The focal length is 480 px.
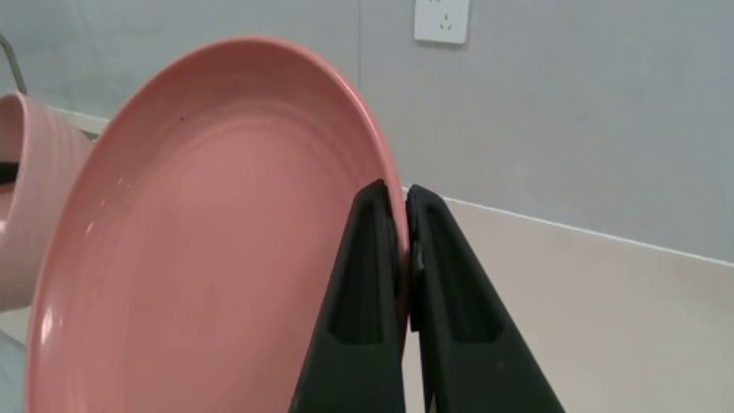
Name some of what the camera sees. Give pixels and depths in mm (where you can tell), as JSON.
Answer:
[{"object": "plate", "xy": [192, 242], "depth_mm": 175}, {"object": "bowl", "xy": [0, 199]}, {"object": "faucet", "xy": [8, 50], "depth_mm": 1188}]

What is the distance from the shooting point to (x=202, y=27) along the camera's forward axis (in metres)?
0.994

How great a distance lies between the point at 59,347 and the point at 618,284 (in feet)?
2.082

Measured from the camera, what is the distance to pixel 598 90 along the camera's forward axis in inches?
26.07

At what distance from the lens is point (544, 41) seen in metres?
0.669

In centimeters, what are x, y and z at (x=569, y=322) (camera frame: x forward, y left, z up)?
(56.7, -24.0, -14.0)

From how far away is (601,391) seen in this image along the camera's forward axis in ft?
1.575

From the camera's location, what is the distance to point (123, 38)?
1130 millimetres

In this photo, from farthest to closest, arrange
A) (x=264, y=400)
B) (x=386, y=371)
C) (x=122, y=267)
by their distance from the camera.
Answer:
(x=122, y=267)
(x=264, y=400)
(x=386, y=371)

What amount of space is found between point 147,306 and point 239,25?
0.870m

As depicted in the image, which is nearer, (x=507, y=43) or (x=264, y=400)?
(x=264, y=400)

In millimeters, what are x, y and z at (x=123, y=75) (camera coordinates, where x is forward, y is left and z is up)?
(1203, 622, 334)

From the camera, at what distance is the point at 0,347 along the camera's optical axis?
0.701m

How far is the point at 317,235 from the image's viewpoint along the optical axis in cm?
14.7

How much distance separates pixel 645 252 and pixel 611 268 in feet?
0.236

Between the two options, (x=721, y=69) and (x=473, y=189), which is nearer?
(x=721, y=69)

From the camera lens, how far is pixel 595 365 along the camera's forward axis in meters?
0.511

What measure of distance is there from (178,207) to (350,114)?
0.086m
